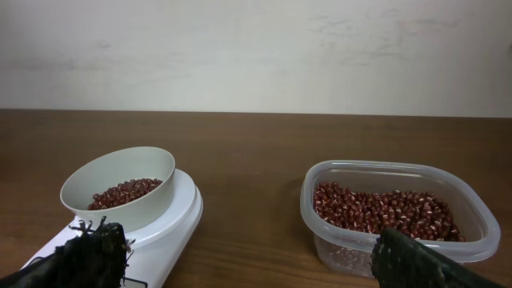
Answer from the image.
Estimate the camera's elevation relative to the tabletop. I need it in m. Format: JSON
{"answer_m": 0.250}
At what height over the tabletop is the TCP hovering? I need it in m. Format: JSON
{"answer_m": 0.173}
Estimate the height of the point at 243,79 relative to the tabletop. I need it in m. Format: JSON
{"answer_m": 0.084}
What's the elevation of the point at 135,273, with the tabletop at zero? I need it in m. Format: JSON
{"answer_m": 0.022}
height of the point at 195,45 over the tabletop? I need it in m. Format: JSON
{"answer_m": 0.163}
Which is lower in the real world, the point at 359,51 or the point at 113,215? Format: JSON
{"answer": "point at 113,215"}
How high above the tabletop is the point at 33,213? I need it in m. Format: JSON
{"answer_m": 0.000}
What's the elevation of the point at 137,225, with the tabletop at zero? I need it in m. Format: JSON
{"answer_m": 0.053}
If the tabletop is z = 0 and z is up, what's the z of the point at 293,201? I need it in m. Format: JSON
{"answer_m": 0.000}
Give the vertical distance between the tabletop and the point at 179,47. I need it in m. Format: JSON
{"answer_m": 0.160}
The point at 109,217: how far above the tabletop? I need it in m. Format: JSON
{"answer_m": 0.077}
